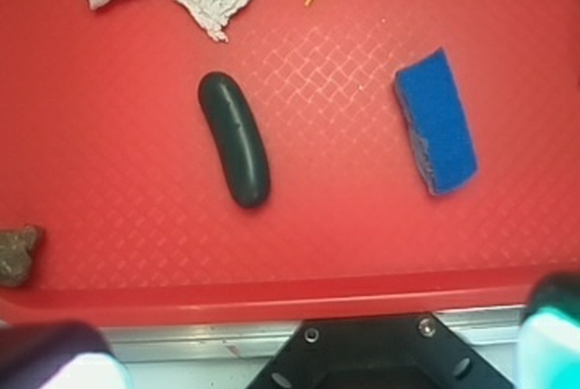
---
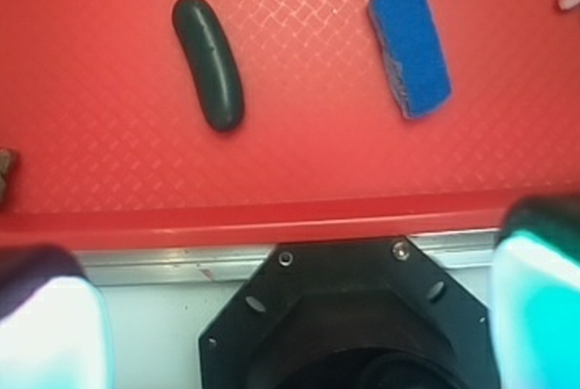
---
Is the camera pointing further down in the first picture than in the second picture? No
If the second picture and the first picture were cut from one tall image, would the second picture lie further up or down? Down
